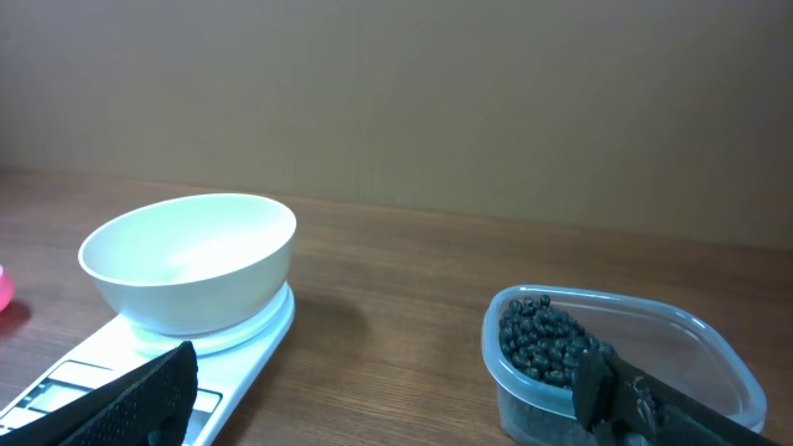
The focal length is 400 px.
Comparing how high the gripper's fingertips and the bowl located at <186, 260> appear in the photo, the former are lower.
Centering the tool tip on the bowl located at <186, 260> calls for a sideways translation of 207 millimeters left.
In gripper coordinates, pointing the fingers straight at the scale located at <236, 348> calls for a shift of 127 millimeters left and 155 millimeters down.
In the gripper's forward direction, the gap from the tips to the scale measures 177 millimeters.
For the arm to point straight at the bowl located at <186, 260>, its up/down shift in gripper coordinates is 129 millimeters down.
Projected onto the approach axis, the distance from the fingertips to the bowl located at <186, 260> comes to 273 millimeters.
